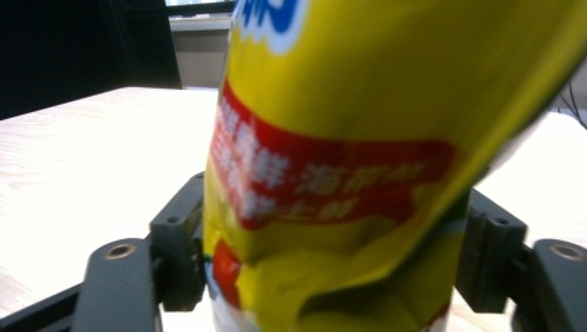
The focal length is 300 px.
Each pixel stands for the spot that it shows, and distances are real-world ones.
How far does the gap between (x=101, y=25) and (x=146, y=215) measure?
0.961 meters

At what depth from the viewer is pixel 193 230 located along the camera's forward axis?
7.2cm

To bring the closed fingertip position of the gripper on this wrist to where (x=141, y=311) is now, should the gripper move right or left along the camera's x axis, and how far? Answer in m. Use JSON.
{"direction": "left", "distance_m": 0.033}

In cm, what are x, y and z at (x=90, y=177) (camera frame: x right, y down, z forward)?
(-20.0, 1.1, 29.7)

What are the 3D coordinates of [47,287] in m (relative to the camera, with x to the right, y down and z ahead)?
(-0.144, 0.071, 0.176)

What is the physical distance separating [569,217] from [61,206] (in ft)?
1.275

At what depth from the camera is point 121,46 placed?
38.02 inches

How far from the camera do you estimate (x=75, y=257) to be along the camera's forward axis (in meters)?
0.196

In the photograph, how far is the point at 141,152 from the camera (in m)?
0.342

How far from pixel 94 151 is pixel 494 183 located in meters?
0.415

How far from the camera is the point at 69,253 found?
0.200 m

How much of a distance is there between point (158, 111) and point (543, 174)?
0.489 m

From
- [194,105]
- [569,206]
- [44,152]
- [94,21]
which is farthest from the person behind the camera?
[94,21]

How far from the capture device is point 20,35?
0.766m

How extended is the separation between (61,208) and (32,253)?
0.185 feet

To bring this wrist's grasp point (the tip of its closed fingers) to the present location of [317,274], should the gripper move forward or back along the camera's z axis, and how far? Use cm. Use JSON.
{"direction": "back", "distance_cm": 5.7}

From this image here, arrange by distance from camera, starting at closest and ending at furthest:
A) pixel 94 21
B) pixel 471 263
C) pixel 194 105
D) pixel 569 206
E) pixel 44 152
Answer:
pixel 471 263 → pixel 569 206 → pixel 44 152 → pixel 194 105 → pixel 94 21

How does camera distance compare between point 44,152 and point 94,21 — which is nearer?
point 44,152

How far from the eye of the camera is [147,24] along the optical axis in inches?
40.63

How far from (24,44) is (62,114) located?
0.485 meters

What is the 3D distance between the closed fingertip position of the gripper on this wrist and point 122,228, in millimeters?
176

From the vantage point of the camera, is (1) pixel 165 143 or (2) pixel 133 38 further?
(2) pixel 133 38

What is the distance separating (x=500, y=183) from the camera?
246 mm

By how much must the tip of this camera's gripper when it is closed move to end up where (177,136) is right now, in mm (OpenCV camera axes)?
(-154, -47, 269)

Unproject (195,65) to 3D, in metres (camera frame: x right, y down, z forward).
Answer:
(-0.505, -0.532, 1.571)

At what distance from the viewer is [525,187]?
0.239 metres

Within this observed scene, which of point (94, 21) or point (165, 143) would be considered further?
point (94, 21)
